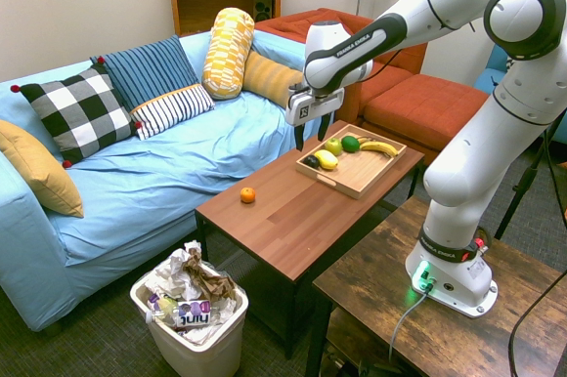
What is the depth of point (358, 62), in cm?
80.0
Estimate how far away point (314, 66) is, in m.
0.859
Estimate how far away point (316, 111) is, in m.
1.062
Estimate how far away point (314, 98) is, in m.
1.028
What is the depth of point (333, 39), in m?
0.928
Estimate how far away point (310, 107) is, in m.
1.037
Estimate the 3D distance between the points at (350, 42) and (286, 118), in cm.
29.3
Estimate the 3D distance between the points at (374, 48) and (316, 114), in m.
0.325
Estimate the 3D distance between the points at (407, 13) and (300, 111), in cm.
37.0
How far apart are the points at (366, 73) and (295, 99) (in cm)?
18.5
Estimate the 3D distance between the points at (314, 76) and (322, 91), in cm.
3.9
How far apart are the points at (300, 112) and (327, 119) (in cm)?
13.7
